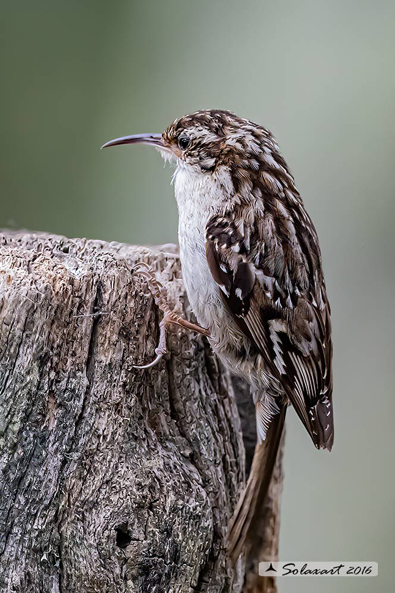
the bird at pixel [251, 281] vs the point at [317, 100] farther	the point at [317, 100]
the point at [326, 193] depth value	24.2 cm
the point at [187, 401] z distance from camera	19.7 cm
